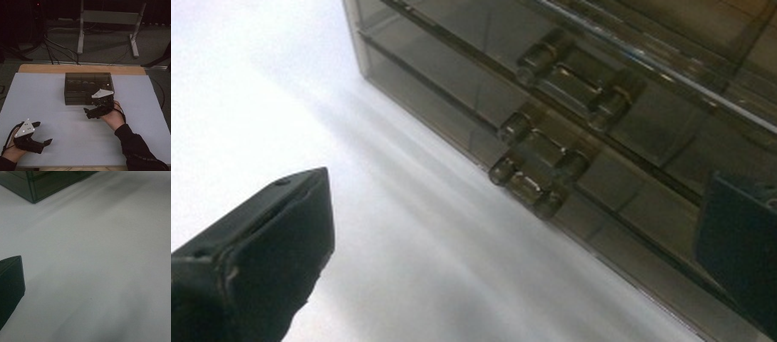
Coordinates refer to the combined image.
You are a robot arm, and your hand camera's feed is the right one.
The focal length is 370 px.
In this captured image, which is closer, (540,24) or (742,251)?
(742,251)

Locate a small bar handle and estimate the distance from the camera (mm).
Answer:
[539, 186], 165 mm

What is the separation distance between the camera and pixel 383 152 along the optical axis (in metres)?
0.19

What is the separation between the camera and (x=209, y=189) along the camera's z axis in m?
0.17

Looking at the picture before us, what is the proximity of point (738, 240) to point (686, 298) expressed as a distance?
85mm

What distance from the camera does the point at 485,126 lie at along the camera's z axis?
16.3 centimetres

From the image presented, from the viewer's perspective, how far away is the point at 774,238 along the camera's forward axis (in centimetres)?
7.0

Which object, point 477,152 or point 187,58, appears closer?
point 477,152

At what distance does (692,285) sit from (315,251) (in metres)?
0.13

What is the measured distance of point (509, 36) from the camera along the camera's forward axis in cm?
12.1

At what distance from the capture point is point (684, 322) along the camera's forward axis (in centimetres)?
16.1

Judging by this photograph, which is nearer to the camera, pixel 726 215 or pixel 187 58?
pixel 726 215

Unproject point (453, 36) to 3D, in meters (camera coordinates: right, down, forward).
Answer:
(-0.008, -0.051, 0.139)

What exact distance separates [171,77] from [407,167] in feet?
0.47

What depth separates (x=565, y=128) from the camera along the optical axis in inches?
5.16

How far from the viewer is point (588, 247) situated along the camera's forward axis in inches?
6.74

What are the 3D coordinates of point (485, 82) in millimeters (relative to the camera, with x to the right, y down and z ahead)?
(5, -35, 144)

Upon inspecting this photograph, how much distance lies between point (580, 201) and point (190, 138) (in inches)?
7.53
